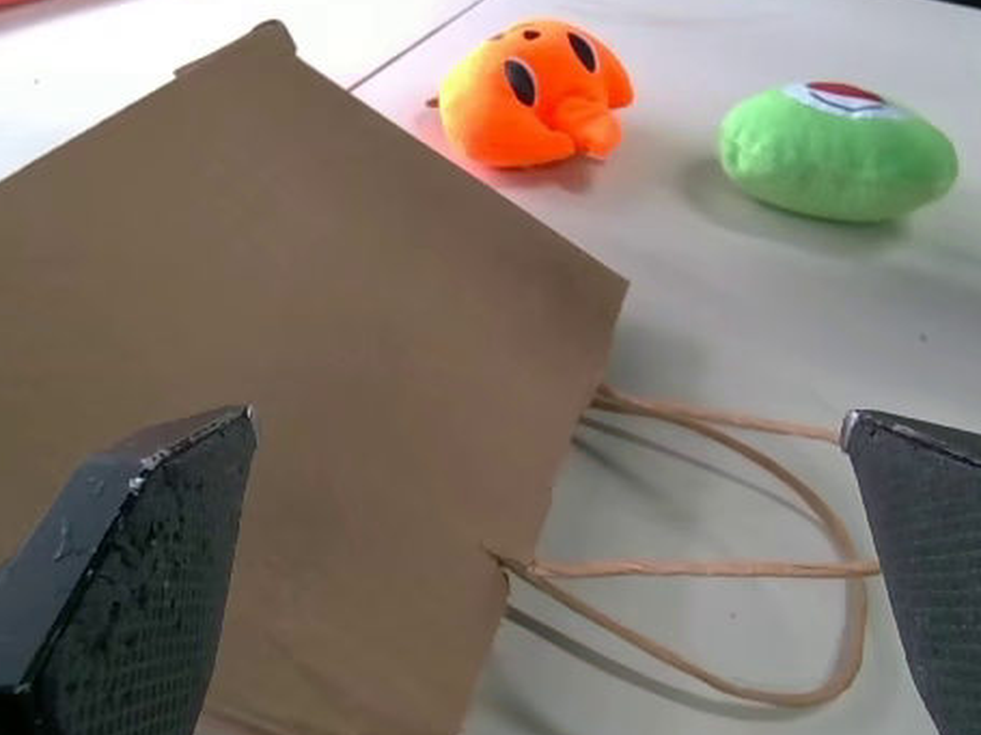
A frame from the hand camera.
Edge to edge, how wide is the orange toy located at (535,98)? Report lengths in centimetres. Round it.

6 centimeters

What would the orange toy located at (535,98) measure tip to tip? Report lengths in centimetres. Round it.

9 centimeters

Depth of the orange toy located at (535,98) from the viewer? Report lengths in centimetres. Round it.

36 centimeters

